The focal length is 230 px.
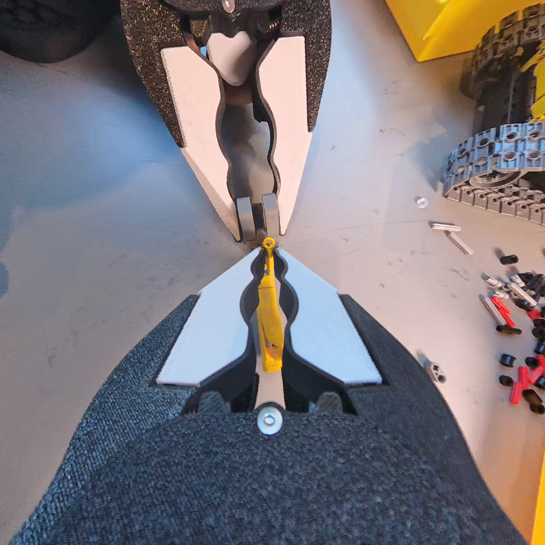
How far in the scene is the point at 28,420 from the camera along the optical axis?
0.15 meters

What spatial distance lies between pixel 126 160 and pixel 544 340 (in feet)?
1.20

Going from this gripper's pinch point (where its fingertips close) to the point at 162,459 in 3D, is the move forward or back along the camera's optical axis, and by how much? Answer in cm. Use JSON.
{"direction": "back", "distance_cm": 10.7}

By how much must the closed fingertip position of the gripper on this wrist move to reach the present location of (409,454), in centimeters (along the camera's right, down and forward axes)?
(2.8, 5.1, -10.6)

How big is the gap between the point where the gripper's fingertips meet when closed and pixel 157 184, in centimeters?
11.7

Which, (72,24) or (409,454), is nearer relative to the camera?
(409,454)

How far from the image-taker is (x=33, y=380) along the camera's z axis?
0.513 feet

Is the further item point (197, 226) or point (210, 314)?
point (197, 226)

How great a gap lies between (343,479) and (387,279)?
167 mm

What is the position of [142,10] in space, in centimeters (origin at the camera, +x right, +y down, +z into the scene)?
(-5.7, -11.5, 10.1)

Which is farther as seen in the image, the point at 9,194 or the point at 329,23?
the point at 9,194

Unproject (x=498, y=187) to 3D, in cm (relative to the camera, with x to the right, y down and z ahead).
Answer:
(18.7, -7.1, 19.0)

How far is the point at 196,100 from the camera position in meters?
0.12

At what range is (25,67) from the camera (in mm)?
201

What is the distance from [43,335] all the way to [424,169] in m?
0.33

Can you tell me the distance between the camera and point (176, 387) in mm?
62

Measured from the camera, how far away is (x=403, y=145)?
8.28 inches

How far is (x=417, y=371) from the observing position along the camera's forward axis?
0.07 metres

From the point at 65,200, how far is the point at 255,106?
0.540 ft

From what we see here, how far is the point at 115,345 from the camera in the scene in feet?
0.54

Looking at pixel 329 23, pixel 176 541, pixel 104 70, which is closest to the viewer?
pixel 176 541

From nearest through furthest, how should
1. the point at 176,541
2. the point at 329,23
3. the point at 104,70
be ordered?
1. the point at 176,541
2. the point at 329,23
3. the point at 104,70

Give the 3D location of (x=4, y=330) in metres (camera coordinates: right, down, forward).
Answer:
(-0.189, 0.041, 0.161)

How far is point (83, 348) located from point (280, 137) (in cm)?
19.3

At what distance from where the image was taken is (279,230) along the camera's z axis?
0.16 meters

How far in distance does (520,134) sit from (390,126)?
92mm

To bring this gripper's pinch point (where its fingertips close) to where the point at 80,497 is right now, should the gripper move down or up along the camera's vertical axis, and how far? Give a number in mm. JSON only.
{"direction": "down", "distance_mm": 55}
